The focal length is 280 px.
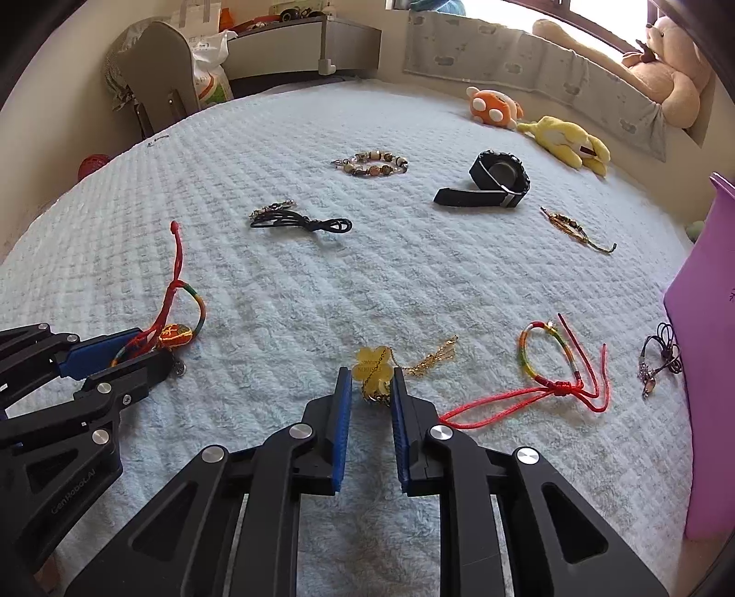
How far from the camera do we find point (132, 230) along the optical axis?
7.44 inches

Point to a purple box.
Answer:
(703, 366)

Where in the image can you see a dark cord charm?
(662, 355)

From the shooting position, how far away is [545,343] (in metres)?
0.146

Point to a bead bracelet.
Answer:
(372,162)

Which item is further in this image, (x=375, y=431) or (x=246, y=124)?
(x=246, y=124)

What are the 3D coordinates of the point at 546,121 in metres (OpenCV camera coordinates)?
(0.415, -0.448, 0.446)

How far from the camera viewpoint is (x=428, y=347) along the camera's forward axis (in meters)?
0.140

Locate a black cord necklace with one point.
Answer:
[297, 222]

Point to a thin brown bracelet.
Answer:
(576,229)

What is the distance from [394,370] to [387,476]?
4.4cm

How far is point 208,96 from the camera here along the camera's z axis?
0.572m

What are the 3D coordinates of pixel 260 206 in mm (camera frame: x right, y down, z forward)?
(-90, -89, 211)

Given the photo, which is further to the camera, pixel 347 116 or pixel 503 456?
pixel 347 116

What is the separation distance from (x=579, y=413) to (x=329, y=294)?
159 mm

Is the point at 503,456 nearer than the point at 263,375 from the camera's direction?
Yes

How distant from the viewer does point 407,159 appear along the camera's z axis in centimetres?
29.6

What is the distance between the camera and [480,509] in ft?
0.154

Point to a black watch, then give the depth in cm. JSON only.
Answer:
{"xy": [499, 176], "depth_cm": 26.2}

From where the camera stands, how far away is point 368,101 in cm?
53.3

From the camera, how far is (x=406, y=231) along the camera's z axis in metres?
0.198

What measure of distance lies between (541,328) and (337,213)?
16.7 centimetres

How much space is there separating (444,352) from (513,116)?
764 mm
